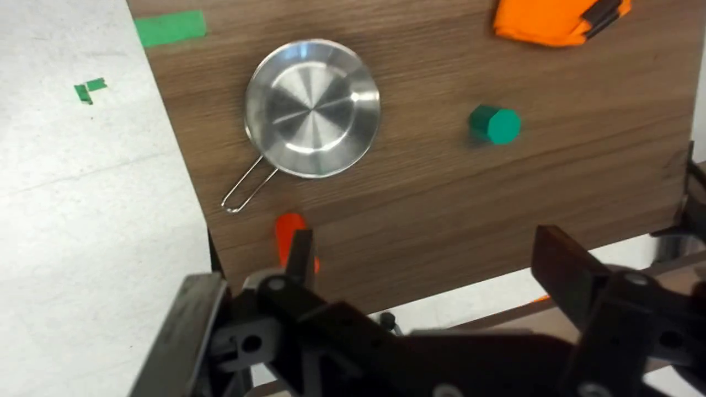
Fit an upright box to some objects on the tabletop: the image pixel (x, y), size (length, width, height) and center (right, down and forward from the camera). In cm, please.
silver metal pan: [313, 108]; [18.0, 13.2, 2.0]; [-6.1, -8.1, 40.9] cm
green cylinder: [498, 125]; [3.6, 3.5, 4.5]; [15.3, -8.3, 44.2] cm

